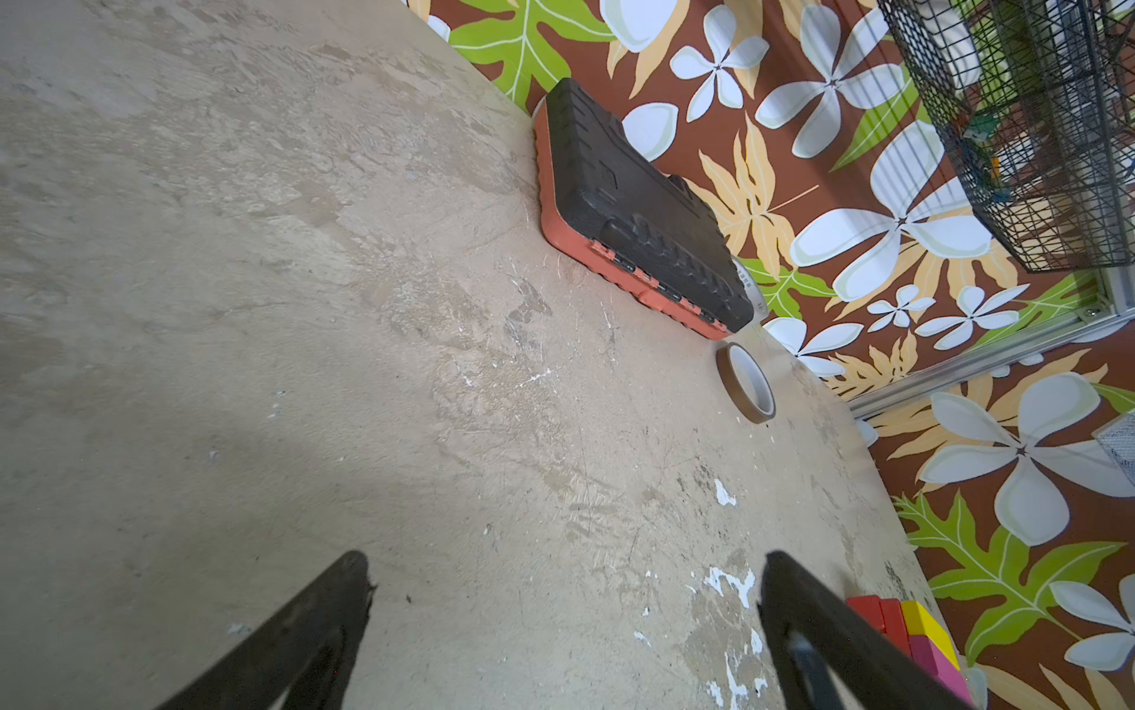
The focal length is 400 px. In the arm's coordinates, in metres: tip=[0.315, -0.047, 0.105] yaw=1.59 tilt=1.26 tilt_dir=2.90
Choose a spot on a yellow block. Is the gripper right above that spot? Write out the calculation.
Yellow block: at (924, 625)
Spot straight below the gripper: (402, 632)
Offset right in the image ≈ 0.432 m
Offset up in the image ≈ 0.027 m
Image right, in the arm's axes = (cos(yaw), sin(yaw)) = (cos(1.59), sin(1.59)) = (-0.019, 1.000)
Image up, in the arm's axes = (-sin(yaw), cos(yaw)) = (-1.000, -0.019)
Move = offset right × image right + offset up × image up = 0.432 × (-0.019, 1.000) + 0.027 × (-1.000, -0.019) = (-0.035, 0.431) m
Goal = tip + move = (0.315, -0.047) + (-0.035, 0.431) = (0.280, 0.384) m
Length of the move = √((-0.035)² + 0.431²) = 0.432 m
Lined up (within 0.02 m)? 0.432 ≥ 0.02, so no
